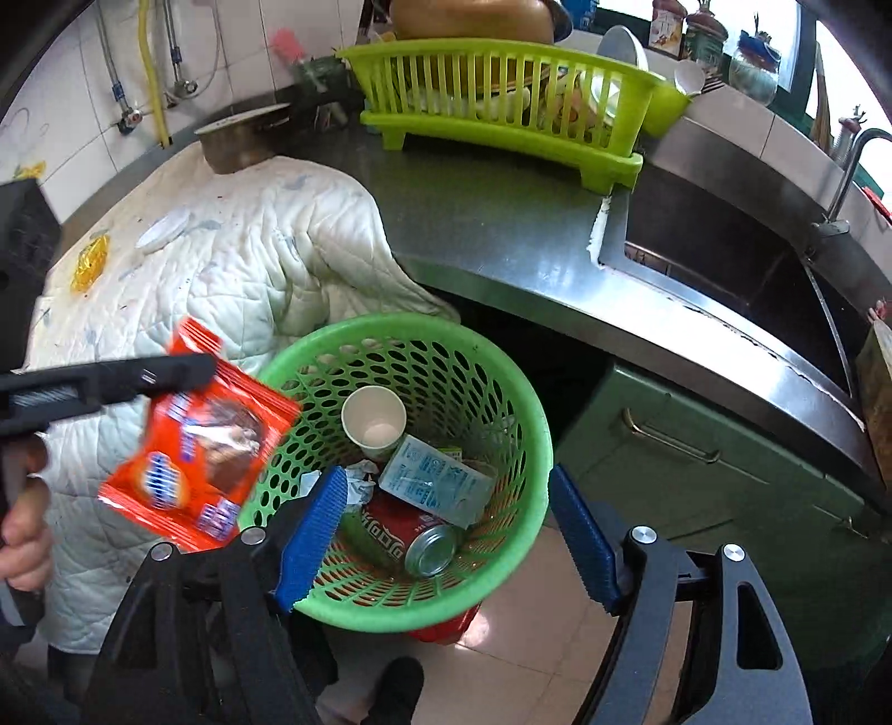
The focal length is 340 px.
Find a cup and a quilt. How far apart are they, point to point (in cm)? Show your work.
Cup: pixel (373, 416), depth: about 37.2 cm
Quilt: pixel (234, 261), depth: about 27.2 cm
Offset in the image plane: about 19.8 cm
Depth offset = 37.2 - 27.2 = 10.0 cm
Straight-line distance = sqrt(offset in the image plane^2 + depth offset^2) = sqrt(19.8^2 + 10.0^2) = 22.2 cm
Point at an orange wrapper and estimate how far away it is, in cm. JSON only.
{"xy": [198, 440], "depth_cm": 13.7}
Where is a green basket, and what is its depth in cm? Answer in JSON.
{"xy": [518, 402], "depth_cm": 27.8}
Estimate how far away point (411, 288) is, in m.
0.312
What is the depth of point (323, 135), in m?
0.514
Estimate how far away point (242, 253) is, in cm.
27.8
